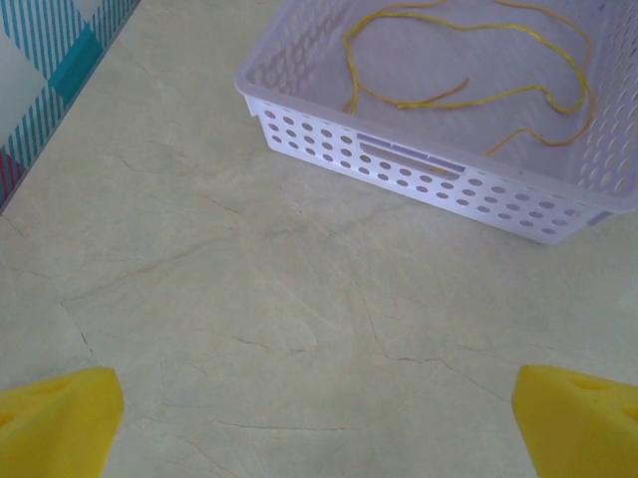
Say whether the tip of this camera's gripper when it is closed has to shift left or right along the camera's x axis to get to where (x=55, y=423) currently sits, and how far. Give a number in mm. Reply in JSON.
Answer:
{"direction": "left", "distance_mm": 49}

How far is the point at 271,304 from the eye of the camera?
281 mm

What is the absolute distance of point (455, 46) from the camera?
366mm

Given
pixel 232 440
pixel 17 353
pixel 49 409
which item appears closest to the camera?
pixel 49 409

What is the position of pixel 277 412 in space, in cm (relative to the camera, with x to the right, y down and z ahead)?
(-2.3, 11.2, 25.2)

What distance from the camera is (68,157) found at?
34.4 centimetres

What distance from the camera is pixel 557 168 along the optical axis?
0.308 m

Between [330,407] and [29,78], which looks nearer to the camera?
[330,407]

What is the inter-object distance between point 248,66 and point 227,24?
180 millimetres

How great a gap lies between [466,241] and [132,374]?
10.09 inches

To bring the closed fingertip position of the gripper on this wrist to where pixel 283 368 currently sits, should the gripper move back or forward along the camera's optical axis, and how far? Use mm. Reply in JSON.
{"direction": "forward", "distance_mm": 170}

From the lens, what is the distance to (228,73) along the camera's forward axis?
37.2 cm

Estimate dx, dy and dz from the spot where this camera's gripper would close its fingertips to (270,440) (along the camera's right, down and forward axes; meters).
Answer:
(-0.028, 0.091, 0.153)

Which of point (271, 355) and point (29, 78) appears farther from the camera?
point (29, 78)

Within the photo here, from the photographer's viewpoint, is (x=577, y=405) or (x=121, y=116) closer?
(x=577, y=405)

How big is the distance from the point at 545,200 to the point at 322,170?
16.3 cm

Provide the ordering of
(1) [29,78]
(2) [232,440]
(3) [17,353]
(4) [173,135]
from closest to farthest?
(2) [232,440] < (3) [17,353] < (4) [173,135] < (1) [29,78]

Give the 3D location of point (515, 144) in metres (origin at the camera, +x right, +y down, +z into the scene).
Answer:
(0.166, -0.078, 0.319)

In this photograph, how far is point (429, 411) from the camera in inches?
9.72

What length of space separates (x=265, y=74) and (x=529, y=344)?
0.263m

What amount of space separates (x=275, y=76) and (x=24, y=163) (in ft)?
0.941

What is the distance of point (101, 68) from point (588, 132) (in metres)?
0.442

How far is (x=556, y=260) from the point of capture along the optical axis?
0.920 feet

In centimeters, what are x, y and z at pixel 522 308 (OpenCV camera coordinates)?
(14.5, 4.7, 26.9)

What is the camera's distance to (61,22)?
1.323ft

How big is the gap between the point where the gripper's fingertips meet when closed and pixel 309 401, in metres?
0.175

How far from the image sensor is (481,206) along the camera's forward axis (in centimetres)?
27.2
